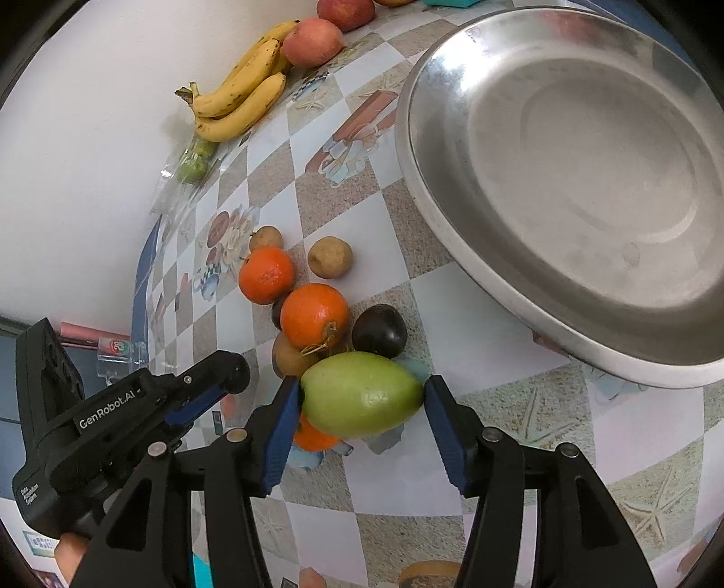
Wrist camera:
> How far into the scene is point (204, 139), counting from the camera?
approx. 31.2 centimeters
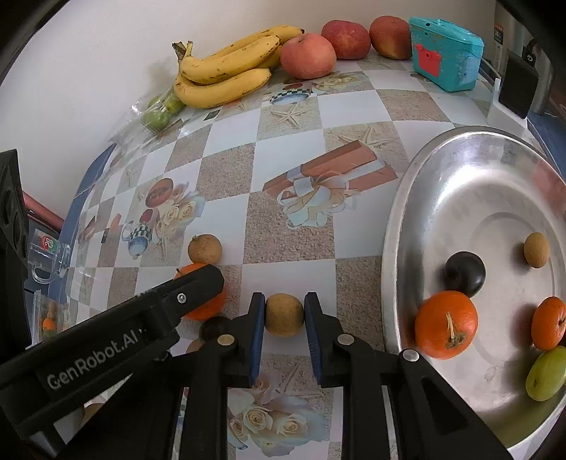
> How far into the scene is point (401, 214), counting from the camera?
approx. 9.9 centimeters
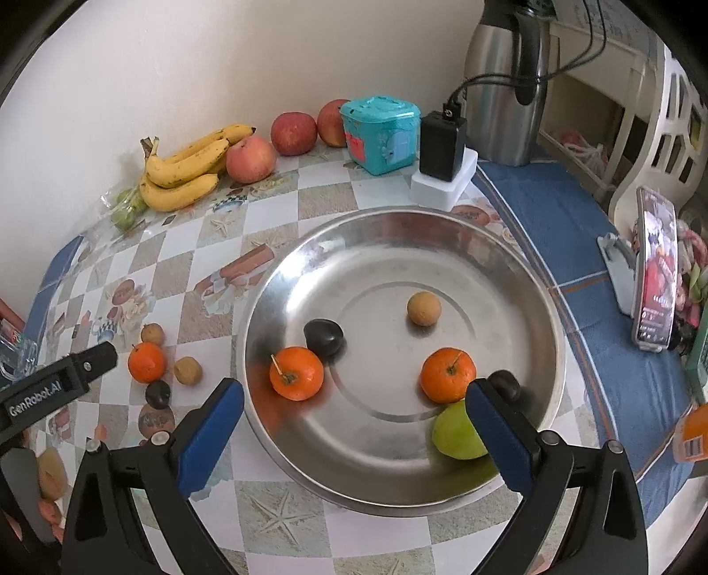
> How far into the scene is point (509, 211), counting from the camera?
approx. 26.2 centimeters
